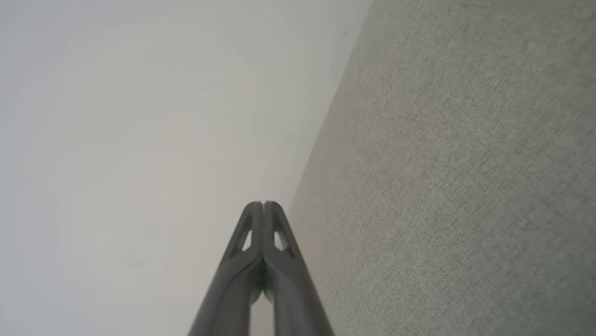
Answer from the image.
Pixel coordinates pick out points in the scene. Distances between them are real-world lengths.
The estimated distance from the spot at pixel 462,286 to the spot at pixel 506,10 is 0.15 m.
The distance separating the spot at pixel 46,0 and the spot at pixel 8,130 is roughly 0.24 m.
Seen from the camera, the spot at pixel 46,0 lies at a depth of 0.41 m.
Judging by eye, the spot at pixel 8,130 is 0.48 m from the camera.
